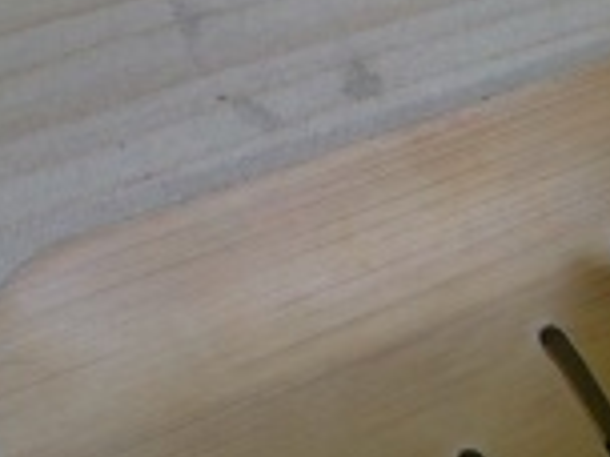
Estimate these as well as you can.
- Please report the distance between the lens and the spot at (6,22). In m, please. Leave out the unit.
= 0.114
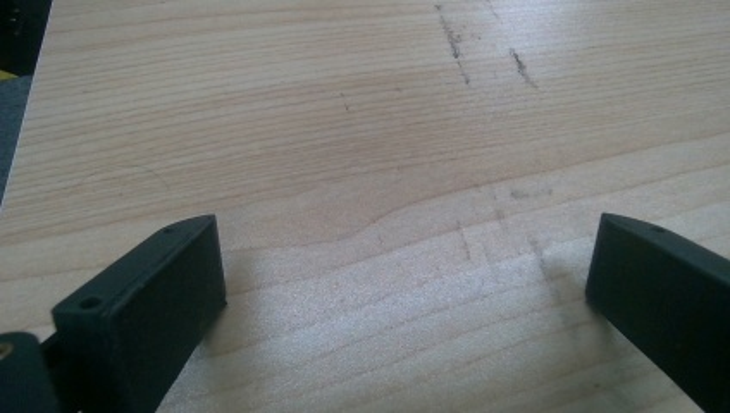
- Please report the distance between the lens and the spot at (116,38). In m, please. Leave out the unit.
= 0.140
